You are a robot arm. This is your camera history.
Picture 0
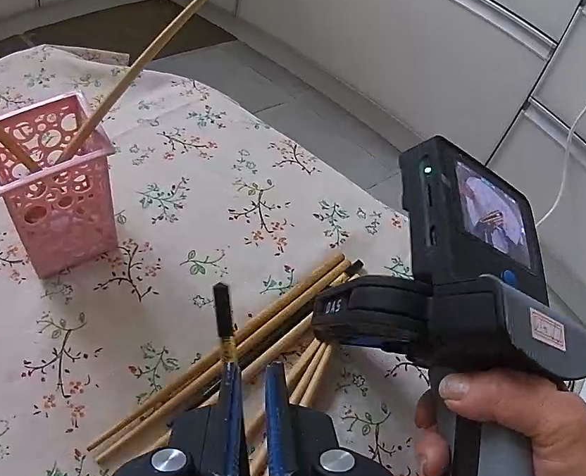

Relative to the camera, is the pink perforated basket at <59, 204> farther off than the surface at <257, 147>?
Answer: No.
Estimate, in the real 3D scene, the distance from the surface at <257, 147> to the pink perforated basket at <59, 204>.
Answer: 0.222 metres.
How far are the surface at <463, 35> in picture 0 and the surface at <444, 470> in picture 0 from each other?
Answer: 0.726 metres.
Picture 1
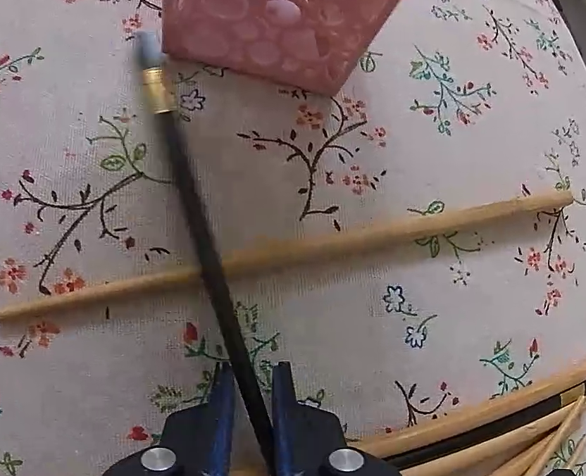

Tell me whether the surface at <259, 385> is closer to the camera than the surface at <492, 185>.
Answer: Yes.
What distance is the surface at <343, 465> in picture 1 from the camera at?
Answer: 0.074 metres.
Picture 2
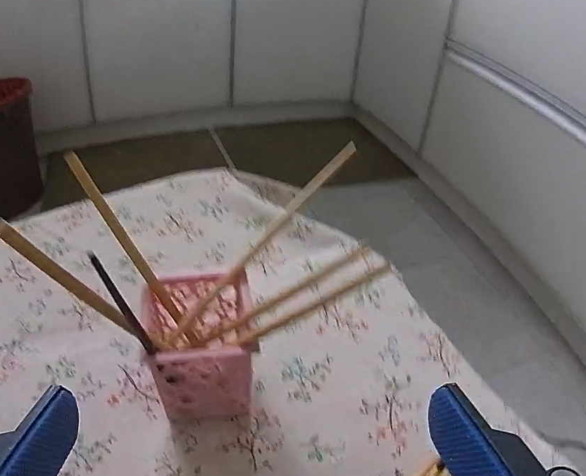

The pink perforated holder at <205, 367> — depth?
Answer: 0.272 metres.
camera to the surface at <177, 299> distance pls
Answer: 0.314 metres.
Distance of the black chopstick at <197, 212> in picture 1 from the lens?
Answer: 0.134 metres.
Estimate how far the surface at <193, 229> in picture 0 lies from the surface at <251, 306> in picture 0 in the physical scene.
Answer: 0.081 metres.
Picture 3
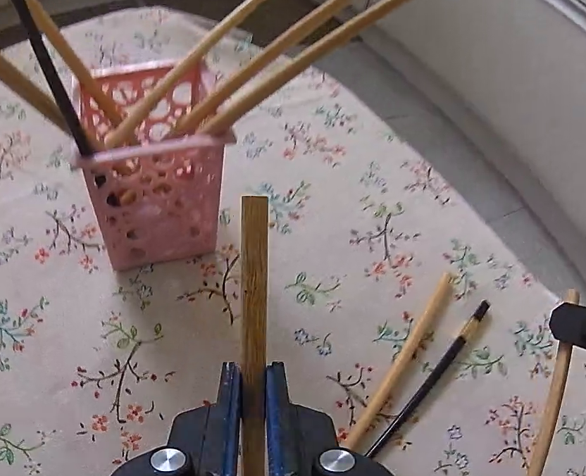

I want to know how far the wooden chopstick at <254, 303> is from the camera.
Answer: 0.114 metres.
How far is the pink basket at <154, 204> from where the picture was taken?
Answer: 0.214 metres.
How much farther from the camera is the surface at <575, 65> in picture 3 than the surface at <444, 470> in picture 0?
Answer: 0.424 metres.
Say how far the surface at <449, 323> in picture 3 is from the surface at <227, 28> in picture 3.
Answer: 0.234 metres.
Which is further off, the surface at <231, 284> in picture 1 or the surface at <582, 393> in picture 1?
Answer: The surface at <582, 393> in picture 1.
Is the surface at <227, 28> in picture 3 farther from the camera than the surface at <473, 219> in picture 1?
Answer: Yes.
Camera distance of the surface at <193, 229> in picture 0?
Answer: 0.338 metres.
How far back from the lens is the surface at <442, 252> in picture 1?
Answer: 0.156 metres.
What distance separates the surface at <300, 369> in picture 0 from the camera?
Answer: 0.281 metres.
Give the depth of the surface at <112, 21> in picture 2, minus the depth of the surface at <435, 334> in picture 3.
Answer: 0.677 metres.
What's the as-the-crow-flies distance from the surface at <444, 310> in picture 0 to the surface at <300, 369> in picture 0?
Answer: 0.148 metres.
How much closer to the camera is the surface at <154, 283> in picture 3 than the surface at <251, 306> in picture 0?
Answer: 0.053 metres.
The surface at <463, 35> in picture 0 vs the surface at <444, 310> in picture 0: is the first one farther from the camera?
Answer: Yes.
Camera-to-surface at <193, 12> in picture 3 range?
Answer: 1.018 metres.
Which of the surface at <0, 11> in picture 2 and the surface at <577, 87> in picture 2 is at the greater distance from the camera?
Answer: The surface at <0, 11> in picture 2.
